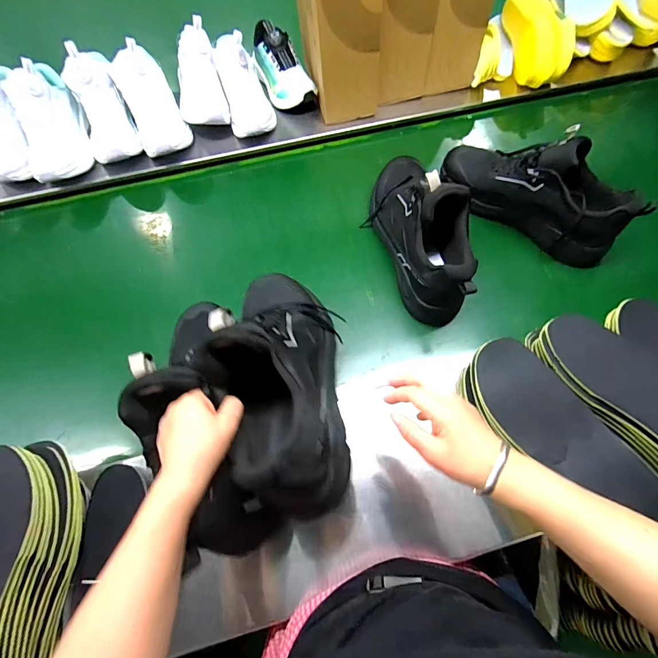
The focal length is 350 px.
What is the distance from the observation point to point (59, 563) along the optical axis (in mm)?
384

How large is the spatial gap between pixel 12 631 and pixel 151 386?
250 mm

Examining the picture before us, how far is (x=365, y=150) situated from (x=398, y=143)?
7.6 centimetres

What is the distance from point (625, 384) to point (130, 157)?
905 mm

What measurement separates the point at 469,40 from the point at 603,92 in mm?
409

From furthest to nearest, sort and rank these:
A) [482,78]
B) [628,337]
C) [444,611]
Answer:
1. [482,78]
2. [628,337]
3. [444,611]

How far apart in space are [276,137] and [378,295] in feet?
1.506

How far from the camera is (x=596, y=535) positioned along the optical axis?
252 mm

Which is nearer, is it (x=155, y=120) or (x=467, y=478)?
(x=467, y=478)

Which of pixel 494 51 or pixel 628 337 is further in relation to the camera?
pixel 494 51

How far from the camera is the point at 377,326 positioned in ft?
2.018

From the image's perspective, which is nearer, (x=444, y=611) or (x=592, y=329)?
(x=444, y=611)

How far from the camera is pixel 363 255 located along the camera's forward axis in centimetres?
65.3

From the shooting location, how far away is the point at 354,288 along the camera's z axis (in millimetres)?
631

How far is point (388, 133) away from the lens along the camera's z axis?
2.628ft

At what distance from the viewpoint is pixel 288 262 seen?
642 millimetres

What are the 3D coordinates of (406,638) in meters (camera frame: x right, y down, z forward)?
(0.052, 0.211, 0.239)

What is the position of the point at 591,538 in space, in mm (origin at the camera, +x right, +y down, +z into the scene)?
(189, 151, 253)

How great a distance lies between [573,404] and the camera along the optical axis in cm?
42.3

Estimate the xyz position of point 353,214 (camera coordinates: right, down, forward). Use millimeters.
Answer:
(49, -225, 690)

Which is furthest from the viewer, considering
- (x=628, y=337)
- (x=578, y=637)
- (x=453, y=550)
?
(x=578, y=637)

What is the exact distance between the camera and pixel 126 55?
65.2cm

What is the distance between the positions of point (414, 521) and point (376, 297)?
0.410 meters
